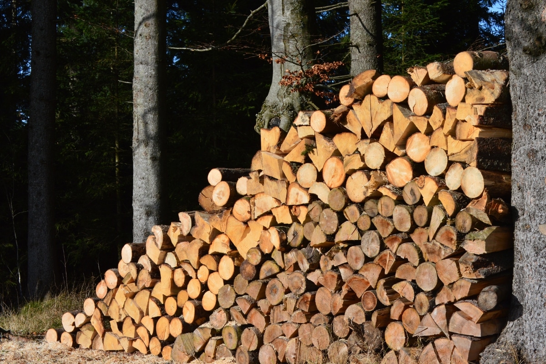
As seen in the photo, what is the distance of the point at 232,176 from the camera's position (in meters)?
9.58

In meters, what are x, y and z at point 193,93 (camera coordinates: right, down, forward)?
(-1.66, -1.85, 21.23)

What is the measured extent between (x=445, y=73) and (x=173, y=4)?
17.4m

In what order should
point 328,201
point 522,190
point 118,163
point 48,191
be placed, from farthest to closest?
point 118,163 → point 48,191 → point 328,201 → point 522,190

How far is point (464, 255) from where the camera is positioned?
6.47 m

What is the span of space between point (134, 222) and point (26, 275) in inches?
405

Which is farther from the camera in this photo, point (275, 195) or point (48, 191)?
point (48, 191)

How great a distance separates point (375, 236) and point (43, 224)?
11.5 metres

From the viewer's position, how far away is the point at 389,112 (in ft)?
23.9

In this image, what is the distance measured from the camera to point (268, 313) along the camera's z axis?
866 cm

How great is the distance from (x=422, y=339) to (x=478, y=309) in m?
0.74

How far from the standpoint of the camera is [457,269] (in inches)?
255

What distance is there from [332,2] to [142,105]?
41.2ft

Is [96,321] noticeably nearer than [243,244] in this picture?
No

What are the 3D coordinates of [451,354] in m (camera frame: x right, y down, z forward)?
(1.15, 1.11, 6.54)

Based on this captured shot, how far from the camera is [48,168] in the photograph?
17984 millimetres

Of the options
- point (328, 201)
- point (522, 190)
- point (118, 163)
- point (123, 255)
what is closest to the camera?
point (522, 190)

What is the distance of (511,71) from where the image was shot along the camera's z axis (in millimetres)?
6684

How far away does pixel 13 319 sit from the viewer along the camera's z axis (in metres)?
13.2

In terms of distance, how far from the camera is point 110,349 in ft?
34.9

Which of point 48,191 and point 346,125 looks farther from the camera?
point 48,191

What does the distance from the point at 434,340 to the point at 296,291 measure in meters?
1.69

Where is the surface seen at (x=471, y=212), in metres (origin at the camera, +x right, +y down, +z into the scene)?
(1.25, 0.19, 6.39)
